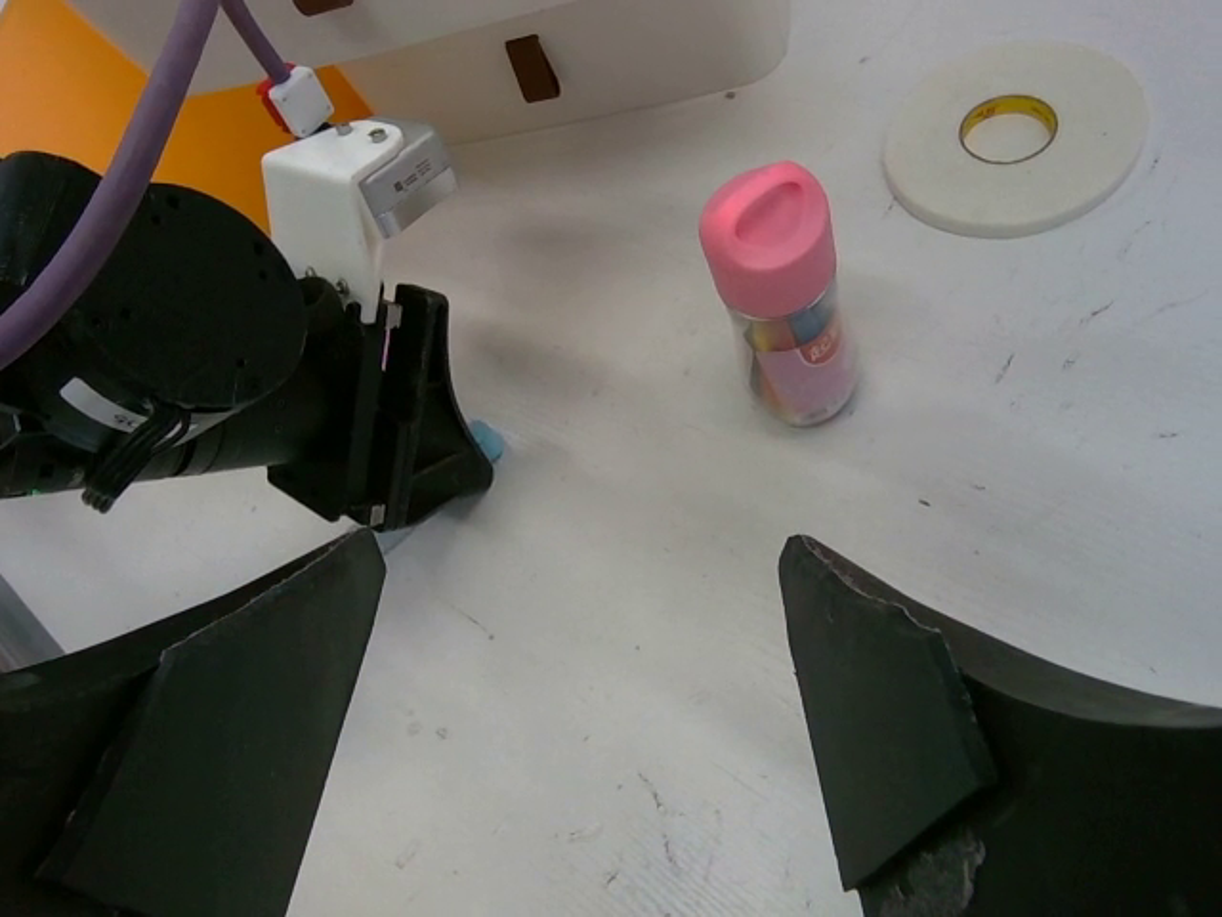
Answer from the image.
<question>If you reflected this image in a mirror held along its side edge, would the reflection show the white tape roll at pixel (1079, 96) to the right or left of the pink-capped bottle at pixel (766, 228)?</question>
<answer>left</answer>
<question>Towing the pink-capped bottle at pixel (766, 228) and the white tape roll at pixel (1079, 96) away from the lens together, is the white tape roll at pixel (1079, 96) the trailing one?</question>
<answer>no</answer>
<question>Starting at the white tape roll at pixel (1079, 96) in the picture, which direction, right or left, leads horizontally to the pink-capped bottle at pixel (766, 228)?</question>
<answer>left</answer>
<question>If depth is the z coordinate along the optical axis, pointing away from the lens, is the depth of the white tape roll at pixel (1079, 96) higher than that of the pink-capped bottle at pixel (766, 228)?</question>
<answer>yes</answer>
